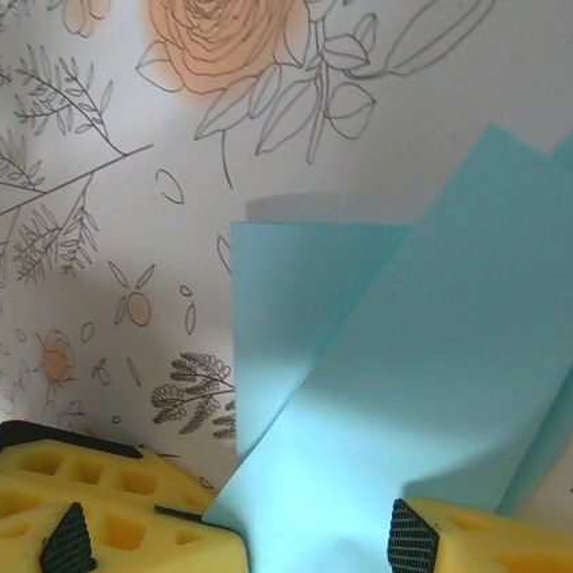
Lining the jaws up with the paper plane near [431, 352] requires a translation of 3.1 cm to the right and 3.1 cm up.
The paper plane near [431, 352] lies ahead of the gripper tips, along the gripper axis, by 0.6 cm.
